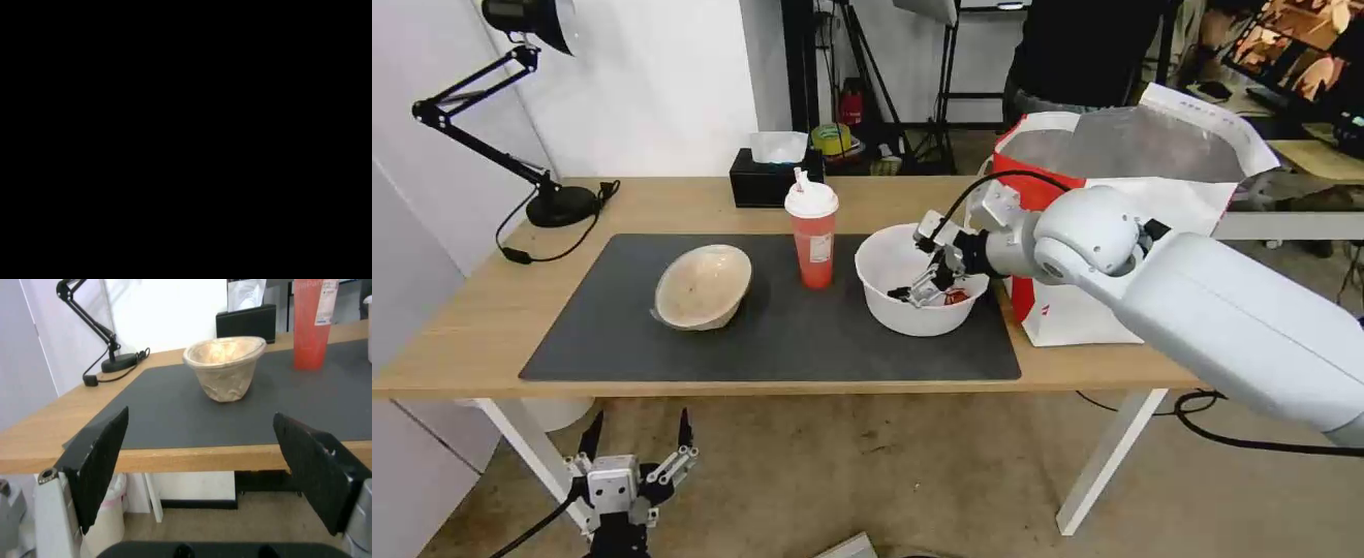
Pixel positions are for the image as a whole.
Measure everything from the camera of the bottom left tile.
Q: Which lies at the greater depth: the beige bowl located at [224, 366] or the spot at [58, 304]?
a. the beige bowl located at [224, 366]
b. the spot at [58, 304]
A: b
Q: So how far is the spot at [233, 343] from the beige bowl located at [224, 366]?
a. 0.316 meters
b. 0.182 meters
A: b
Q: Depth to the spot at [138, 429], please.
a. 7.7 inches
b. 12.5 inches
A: b
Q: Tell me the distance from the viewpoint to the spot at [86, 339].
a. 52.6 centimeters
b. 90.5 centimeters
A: b
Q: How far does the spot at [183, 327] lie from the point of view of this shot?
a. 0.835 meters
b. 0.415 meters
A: a
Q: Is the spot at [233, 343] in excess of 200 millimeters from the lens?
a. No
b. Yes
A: b
